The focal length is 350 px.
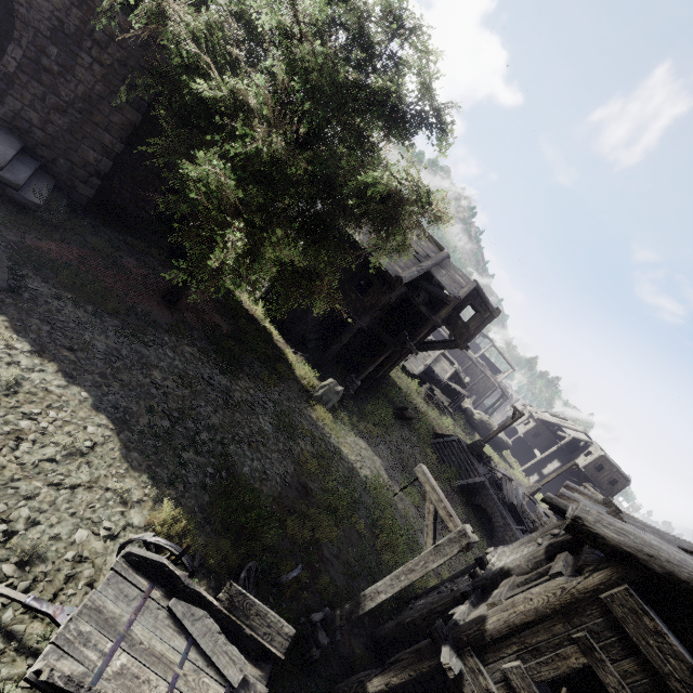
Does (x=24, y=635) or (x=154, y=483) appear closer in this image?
(x=24, y=635)

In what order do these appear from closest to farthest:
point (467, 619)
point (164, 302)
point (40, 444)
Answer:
point (40, 444) < point (467, 619) < point (164, 302)

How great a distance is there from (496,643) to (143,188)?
18164 millimetres

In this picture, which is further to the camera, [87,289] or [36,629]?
[87,289]

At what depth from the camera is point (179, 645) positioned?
4.73m

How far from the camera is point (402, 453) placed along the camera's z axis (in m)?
20.7

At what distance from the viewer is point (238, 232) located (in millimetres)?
5973

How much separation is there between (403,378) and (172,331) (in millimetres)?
24686

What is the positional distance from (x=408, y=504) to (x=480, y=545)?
5.99 m

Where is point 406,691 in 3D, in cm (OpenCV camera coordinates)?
(139, 795, 799)

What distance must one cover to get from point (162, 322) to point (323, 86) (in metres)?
8.54

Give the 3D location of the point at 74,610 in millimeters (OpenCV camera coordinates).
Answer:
(-3411, 3302, 4340)

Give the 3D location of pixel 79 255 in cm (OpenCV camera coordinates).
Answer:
(-848, -291, 1101)

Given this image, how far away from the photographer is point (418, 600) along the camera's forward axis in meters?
10.5

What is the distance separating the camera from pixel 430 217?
10078mm

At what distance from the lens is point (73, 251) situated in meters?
11.0

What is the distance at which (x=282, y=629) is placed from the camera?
5.64m

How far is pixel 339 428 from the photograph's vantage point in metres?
16.0

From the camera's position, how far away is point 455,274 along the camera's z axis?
20.5 metres

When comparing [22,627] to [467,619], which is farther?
[467,619]

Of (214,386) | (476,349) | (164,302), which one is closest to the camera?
(214,386)

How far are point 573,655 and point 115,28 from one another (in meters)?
18.4

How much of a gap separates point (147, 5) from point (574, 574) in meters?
13.0
